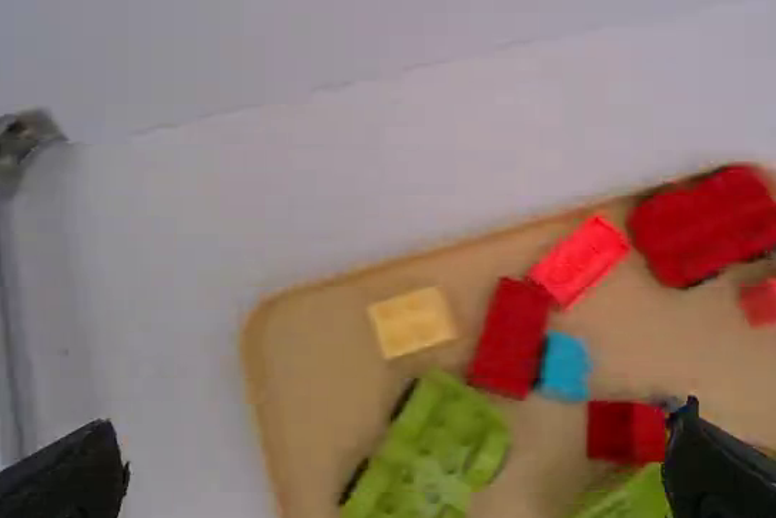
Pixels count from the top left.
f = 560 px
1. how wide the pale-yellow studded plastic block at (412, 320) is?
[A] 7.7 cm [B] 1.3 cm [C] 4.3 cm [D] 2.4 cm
C
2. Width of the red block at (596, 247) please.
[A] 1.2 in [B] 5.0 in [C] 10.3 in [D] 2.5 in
A
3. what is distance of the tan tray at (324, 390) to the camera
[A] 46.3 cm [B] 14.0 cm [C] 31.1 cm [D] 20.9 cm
C
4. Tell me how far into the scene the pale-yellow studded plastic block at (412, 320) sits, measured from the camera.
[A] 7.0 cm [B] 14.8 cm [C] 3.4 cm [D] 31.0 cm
D
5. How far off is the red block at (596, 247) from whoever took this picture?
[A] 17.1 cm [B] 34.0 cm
B
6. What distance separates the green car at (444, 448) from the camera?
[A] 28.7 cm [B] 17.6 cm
A
